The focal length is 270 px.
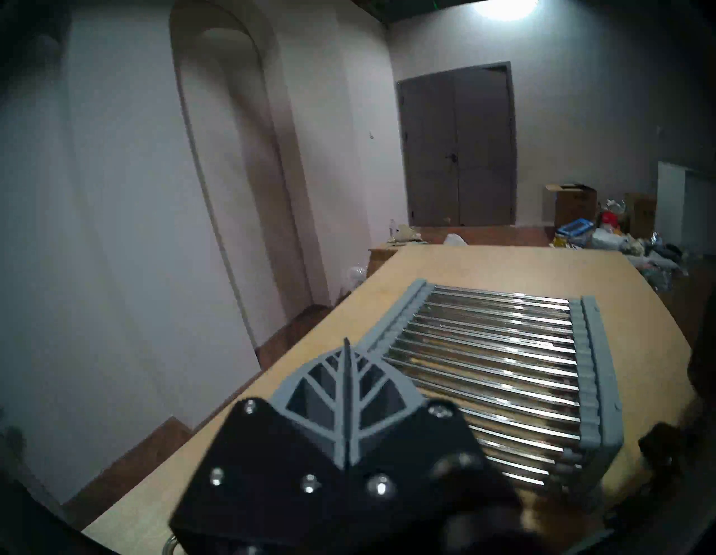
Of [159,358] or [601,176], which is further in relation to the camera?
[601,176]

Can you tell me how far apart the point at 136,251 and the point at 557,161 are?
4.284 meters

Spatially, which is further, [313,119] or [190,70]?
[313,119]

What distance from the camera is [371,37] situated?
122.64 inches

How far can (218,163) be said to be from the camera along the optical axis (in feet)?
4.915

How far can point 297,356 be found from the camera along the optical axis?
41.8 cm

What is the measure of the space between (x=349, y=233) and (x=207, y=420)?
175.0 cm

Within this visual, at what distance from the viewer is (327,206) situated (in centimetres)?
211.0

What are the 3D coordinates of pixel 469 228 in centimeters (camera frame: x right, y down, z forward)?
(171.5, -68.3, 382.7)

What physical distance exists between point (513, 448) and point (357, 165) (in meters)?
2.550

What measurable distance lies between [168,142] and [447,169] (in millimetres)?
3651

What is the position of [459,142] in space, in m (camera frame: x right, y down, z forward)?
(1.516, -1.851, 3.593)

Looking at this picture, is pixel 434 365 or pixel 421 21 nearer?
pixel 434 365

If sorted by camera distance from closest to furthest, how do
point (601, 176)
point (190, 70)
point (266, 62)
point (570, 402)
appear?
1. point (570, 402)
2. point (190, 70)
3. point (266, 62)
4. point (601, 176)

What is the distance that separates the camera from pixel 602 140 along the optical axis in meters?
2.668

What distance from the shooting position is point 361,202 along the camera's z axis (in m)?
2.572

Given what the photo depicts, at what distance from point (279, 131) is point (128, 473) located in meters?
2.145

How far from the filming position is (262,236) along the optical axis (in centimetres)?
181.9

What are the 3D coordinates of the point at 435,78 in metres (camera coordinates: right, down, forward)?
(1.175, -2.724, 3.426)

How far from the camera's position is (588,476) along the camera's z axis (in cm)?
14.6

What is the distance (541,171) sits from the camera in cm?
321.7

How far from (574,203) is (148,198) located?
3685mm

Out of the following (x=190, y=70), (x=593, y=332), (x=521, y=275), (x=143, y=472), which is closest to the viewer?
(x=593, y=332)
